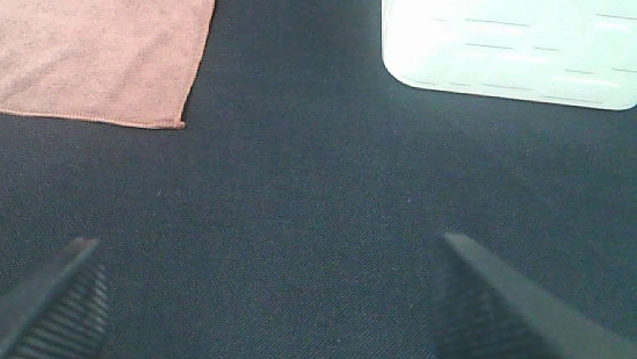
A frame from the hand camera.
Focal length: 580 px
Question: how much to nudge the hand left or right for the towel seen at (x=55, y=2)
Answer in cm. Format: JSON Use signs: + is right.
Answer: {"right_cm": -15.9}

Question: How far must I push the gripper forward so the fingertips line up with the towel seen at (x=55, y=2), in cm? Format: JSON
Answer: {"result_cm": 37.0}

